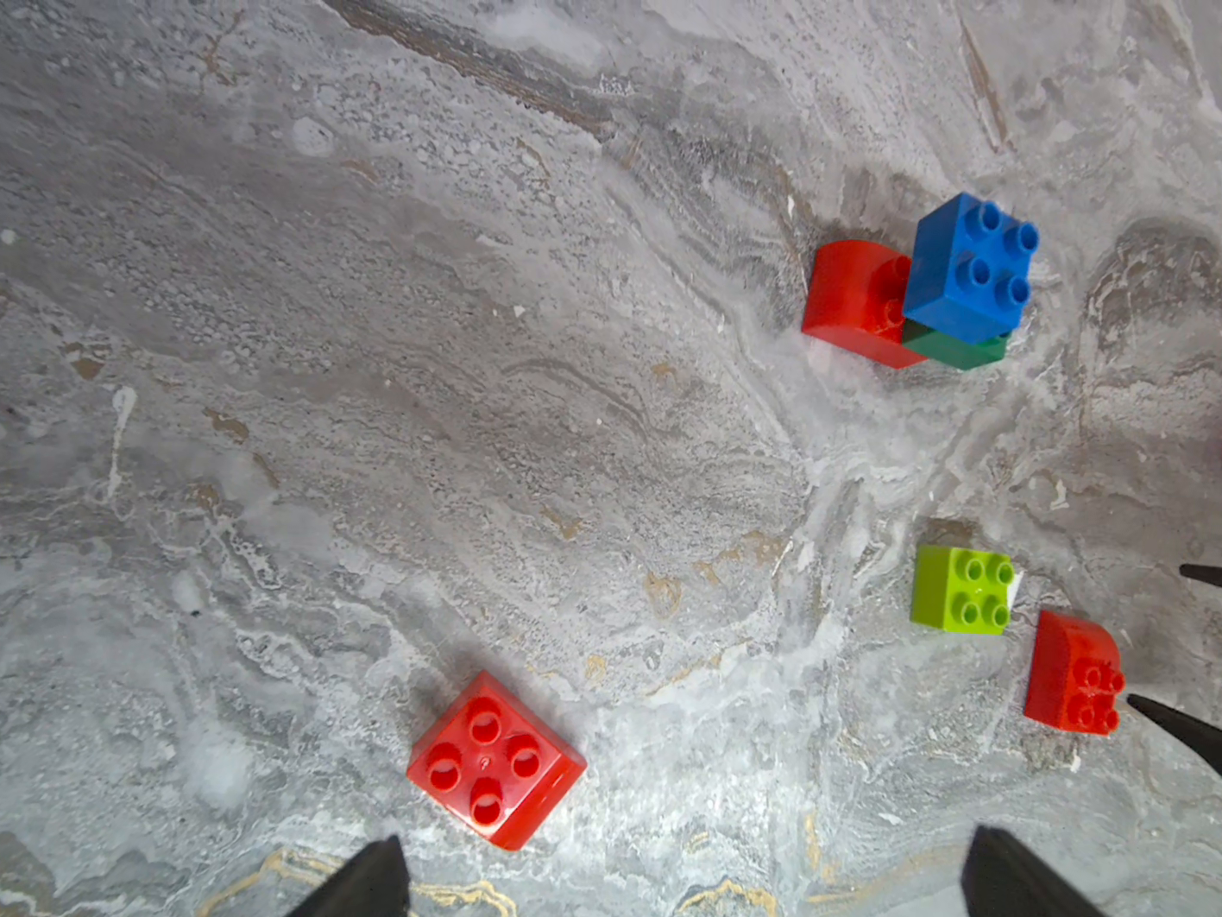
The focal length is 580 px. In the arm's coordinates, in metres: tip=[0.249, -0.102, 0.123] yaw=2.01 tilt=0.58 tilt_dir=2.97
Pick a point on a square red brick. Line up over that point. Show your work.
Square red brick: pixel (496, 758)
Where the gripper would land: (573, 687)
Offset right in the picture ≈ -0.025 m
Offset up in the picture ≈ -0.014 m
Picture right, in the arm's axes = (cos(yaw), sin(yaw)) = (cos(2.01), sin(2.01)) = (-0.425, 0.905)
Picture up, in the arm's axes = (-sin(yaw), cos(yaw)) = (-0.905, -0.425)
Move = offset right × picture right + offset up × picture up = -0.025 × (-0.425, 0.905) + (-0.014) × (-0.905, -0.425) = (0.023, -0.017) m
Goal = tip + move = (0.249, -0.102) + (0.023, -0.017) = (0.272, -0.119) m
Distance to move = √(0.023² + (-0.017)²) = 0.029 m
Lined up before the move (within 0.02 m)? 0.029 ≥ 0.02, so no
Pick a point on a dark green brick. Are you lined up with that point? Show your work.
Dark green brick: pixel (954, 350)
Where the gripper would land: (573, 687)
Offset right in the picture ≈ 0.131 m
Offset up in the picture ≈ 0.110 m
Picture right, in the arm's axes = (cos(yaw), sin(yaw)) = (cos(2.01), sin(2.01)) = (-0.425, 0.905)
Picture up, in the arm's axes = (-sin(yaw), cos(yaw)) = (-0.905, -0.425)
Move = offset right × picture right + offset up × picture up = 0.131 × (-0.425, 0.905) + 0.110 × (-0.905, -0.425) = (-0.155, 0.072) m
Goal = tip + move = (0.249, -0.102) + (-0.155, 0.072) = (0.094, -0.030) m
Distance to move = √((-0.155)² + 0.072²) = 0.171 m
Lined up (within 0.02 m)? 0.171 ≥ 0.02, so no
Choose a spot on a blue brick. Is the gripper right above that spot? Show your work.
Blue brick: pixel (971, 269)
Where the gripper would land: (573, 687)
Offset right in the picture ≈ 0.107 m
Offset up in the picture ≈ 0.121 m
Picture right, in the arm's axes = (cos(yaw), sin(yaw)) = (cos(2.01), sin(2.01)) = (-0.425, 0.905)
Picture up, in the arm's axes = (-sin(yaw), cos(yaw)) = (-0.905, -0.425)
Move = offset right × picture right + offset up × picture up = 0.107 × (-0.425, 0.905) + 0.121 × (-0.905, -0.425) = (-0.155, 0.045) m
Goal = tip + move = (0.249, -0.102) + (-0.155, 0.045) = (0.094, -0.057) m
Distance to move = √((-0.155)² + 0.045²) = 0.161 m
Lined up (within 0.02 m)? 0.161 ≥ 0.02, so no
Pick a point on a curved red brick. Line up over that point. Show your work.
Curved red brick: pixel (852, 300)
Where the gripper would land: (573, 687)
Offset right in the picture ≈ 0.096 m
Offset up in the picture ≈ 0.126 m
Picture right, in the arm's axes = (cos(yaw), sin(yaw)) = (cos(2.01), sin(2.01)) = (-0.425, 0.905)
Picture up, in the arm's axes = (-sin(yaw), cos(yaw)) = (-0.905, -0.425)
Move = offset right × picture right + offset up × picture up = 0.096 × (-0.425, 0.905) + 0.126 × (-0.905, -0.425) = (-0.155, 0.033) m
Goal = tip + move = (0.249, -0.102) + (-0.155, 0.033) = (0.094, -0.069) m
Distance to move = √((-0.155)² + 0.033²) = 0.158 m
Lined up before the move (within 0.02 m)? 0.158 ≥ 0.02, so no
